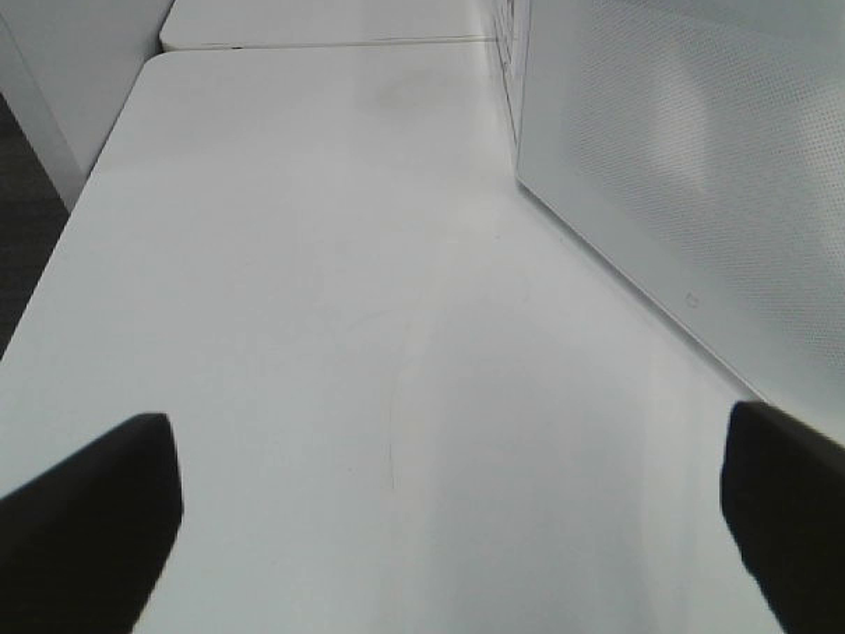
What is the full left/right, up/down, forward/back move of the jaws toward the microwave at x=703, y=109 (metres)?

0.136 metres to the right, 0.022 metres up, 0.258 metres forward

